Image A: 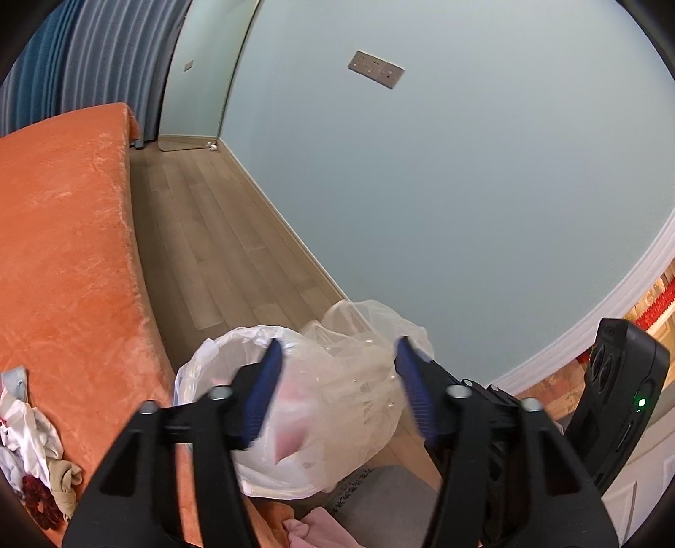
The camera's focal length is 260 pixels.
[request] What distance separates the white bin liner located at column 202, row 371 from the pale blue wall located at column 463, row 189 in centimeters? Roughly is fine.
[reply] Straight line: 78 centimeters.
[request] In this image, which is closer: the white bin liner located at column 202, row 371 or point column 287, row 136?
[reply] The white bin liner located at column 202, row 371 is nearer the lens.
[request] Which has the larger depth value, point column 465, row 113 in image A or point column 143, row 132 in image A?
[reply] Point column 143, row 132 in image A is further.
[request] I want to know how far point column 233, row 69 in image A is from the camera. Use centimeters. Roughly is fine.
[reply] Around 133 centimeters.
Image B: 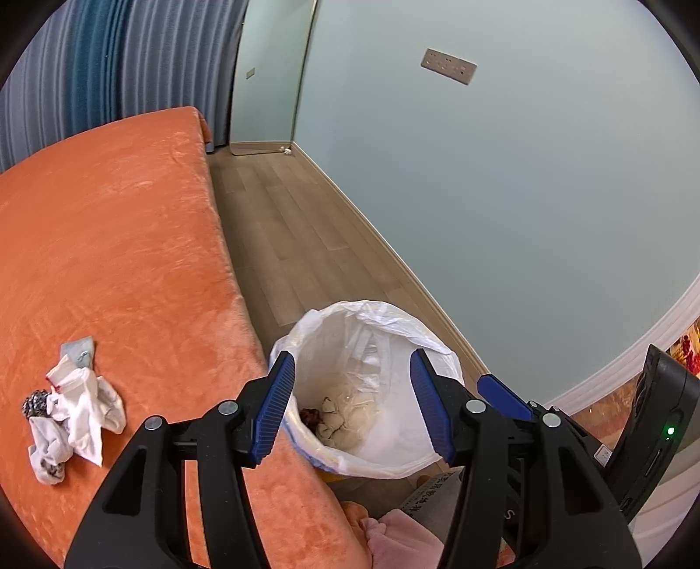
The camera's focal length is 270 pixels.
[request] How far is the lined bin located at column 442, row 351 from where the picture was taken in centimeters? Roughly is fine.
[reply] The camera is 38 centimeters from the lined bin located at column 442, row 351.
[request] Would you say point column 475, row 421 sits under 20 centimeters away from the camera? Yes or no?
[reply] yes
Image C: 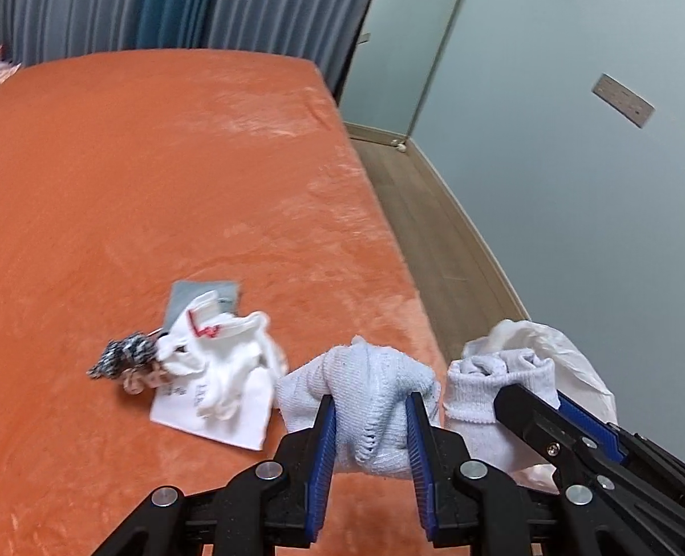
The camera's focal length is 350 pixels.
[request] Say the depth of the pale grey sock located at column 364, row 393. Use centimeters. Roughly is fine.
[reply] The depth is 11 centimeters.
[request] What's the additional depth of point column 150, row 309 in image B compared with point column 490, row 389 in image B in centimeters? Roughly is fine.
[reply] Point column 150, row 309 in image B is 13 centimeters farther back.
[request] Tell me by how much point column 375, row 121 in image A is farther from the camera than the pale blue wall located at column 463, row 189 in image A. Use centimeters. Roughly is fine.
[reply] That's about 13 centimeters.
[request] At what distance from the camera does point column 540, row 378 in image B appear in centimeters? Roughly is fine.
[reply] 75 centimeters, roughly.
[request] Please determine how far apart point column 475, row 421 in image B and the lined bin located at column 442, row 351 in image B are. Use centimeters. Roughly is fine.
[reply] They're about 33 centimeters apart.
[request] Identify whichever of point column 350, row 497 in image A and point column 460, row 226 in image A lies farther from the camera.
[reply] Looks like point column 460, row 226 in image A.
